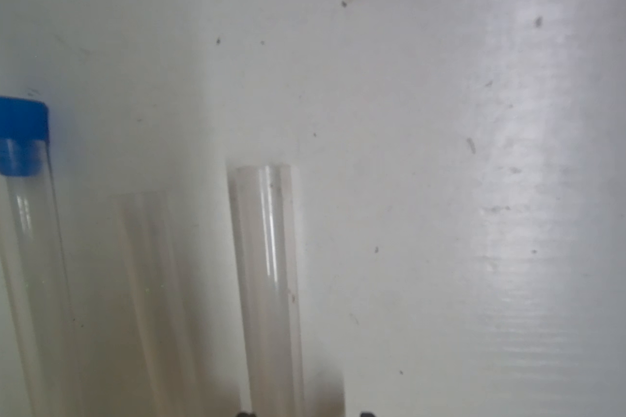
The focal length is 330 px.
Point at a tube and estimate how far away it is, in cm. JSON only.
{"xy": [260, 185], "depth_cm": 9.8}
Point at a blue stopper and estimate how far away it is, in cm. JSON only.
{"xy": [11, 121], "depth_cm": 9.3}
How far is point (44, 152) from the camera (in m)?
0.102
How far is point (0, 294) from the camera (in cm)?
11.7
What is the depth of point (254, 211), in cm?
10.0
